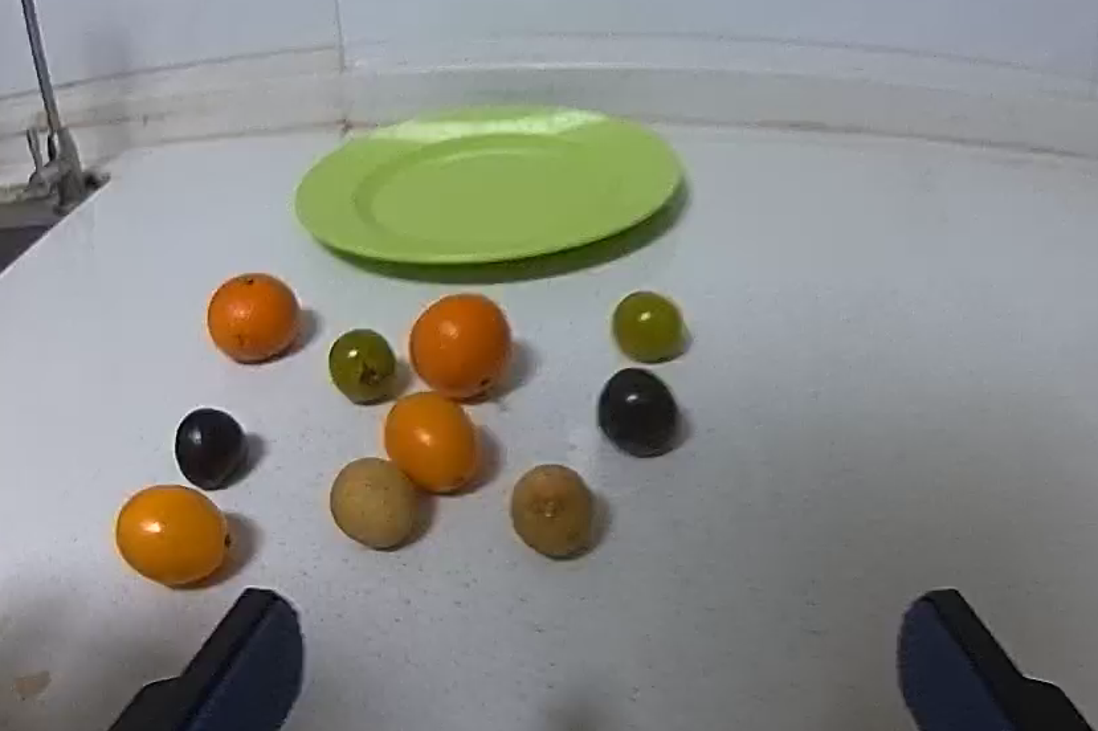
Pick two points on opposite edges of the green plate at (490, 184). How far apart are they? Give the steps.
True size ≈ 22.0 cm
Edges: (293, 204), (687, 183)
Size in pixels = √((687 − 293)² + (204 − 183)²) = 395 px
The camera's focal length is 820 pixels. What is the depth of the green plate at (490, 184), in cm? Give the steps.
Depth = focal length × true size / size in pixels = 820 × 22.0 / 395 = 45.7 cm
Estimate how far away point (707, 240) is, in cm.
42.4
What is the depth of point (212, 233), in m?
0.448
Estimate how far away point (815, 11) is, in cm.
53.2
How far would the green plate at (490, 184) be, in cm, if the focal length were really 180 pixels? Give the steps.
Depth = focal length × true size / size in pixels = 180 × 22.0 / 395 = 10.0 cm
